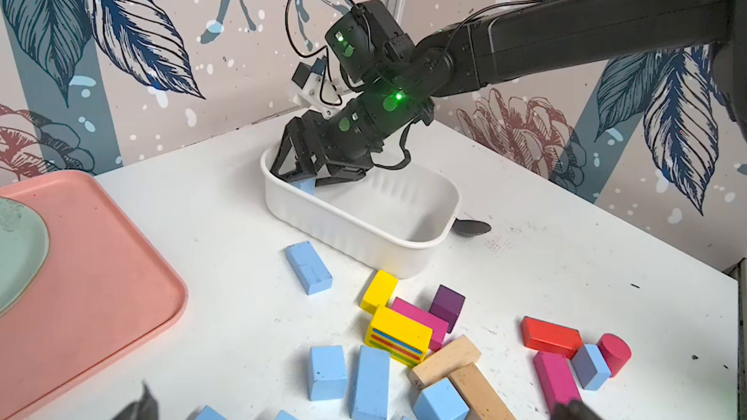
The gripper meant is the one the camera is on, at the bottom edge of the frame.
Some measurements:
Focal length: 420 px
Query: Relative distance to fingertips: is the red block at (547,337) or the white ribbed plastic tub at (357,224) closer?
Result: The answer is the white ribbed plastic tub.
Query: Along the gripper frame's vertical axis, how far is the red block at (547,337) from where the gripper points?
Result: For the arm to point straight at the red block at (547,337), its up/down shift in the gripper's frame is 9.9 in down.
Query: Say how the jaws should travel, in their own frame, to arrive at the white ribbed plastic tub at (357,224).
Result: Move the gripper 0.2 in to the right, 6.3 in down and 12.9 in forward.
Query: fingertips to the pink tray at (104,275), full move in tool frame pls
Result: In the end effector's frame, the offset from the fingertips to the pink tray at (104,275) is 9.7 in to the left, 7.0 in down and 10.6 in forward.
